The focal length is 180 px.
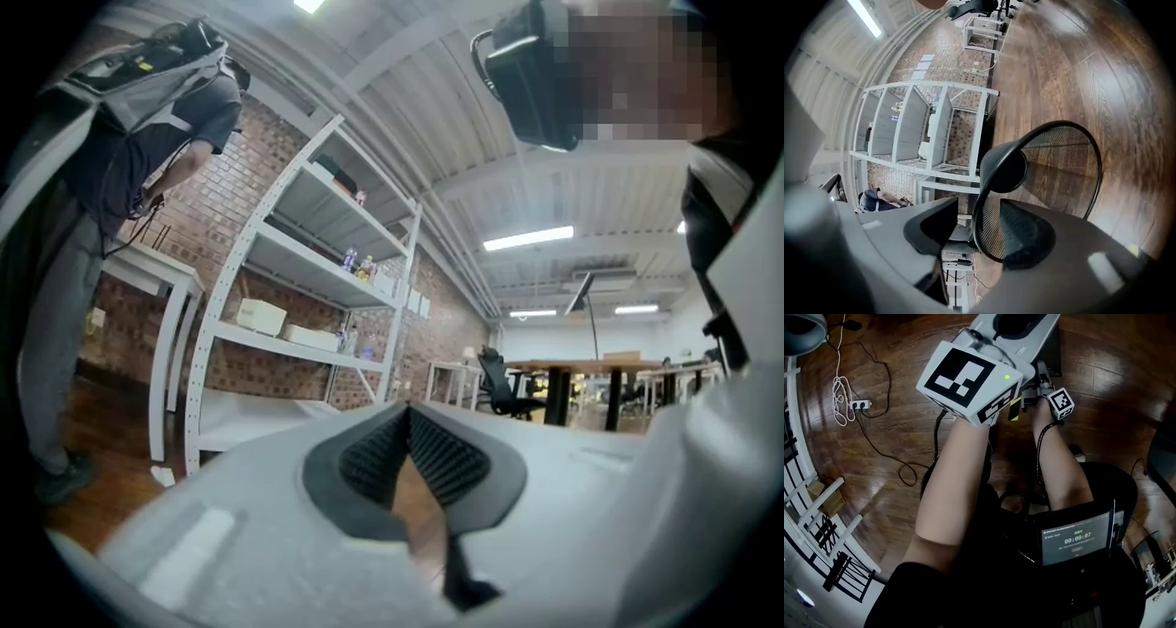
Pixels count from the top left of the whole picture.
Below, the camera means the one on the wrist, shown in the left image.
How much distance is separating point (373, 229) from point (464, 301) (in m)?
2.971

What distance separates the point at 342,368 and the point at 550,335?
5.009 meters

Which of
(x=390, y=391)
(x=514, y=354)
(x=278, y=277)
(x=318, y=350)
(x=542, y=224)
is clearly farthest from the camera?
(x=514, y=354)

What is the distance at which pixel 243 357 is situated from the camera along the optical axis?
0.954 m

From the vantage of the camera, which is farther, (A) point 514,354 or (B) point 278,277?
(A) point 514,354

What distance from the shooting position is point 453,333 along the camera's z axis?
3156mm

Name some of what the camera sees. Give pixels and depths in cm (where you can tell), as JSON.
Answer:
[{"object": "brick wall", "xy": [239, 196], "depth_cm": 90.0}, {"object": "person", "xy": [112, 161]}, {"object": "office chair", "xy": [496, 374], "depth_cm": 172.6}]

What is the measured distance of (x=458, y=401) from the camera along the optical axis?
210.7 centimetres

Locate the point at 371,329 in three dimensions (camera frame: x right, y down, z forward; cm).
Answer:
(-23.9, 17.0, 182.4)

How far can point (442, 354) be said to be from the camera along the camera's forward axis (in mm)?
2830

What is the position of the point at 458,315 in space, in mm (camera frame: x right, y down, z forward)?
(1180, 44, 3364)

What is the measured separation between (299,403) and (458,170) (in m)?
2.826

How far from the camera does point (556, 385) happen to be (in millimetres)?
735

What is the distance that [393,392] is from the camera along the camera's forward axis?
1.951 metres

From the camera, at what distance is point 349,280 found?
90.9 cm

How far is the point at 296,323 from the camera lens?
4.104 ft

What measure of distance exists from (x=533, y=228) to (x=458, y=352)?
2434 mm

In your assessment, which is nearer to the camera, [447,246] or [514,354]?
[447,246]
